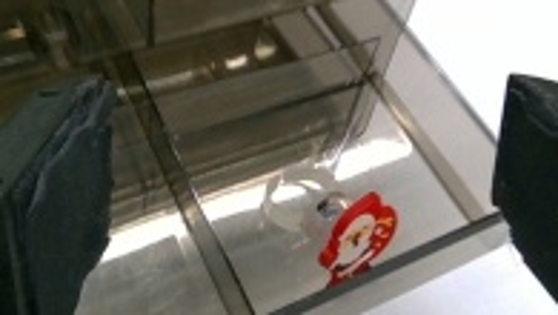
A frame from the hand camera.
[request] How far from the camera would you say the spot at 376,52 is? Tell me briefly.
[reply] The estimated depth of the spot at 376,52 from the camera is 18.2 cm.
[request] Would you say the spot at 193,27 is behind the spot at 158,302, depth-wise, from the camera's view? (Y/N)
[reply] N
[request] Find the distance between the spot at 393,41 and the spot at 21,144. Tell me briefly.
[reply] The real-world distance between the spot at 393,41 and the spot at 21,144 is approximately 12.2 cm.
